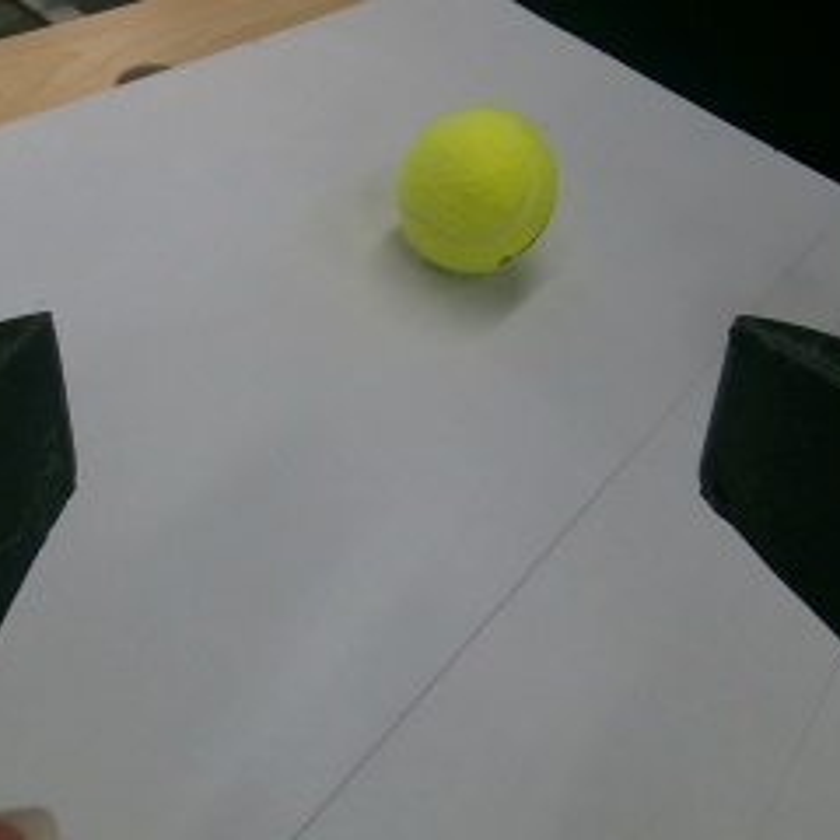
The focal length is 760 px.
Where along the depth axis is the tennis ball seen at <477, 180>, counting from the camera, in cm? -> ~28.7 cm.
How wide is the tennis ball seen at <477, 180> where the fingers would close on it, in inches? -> ~2.4 in.
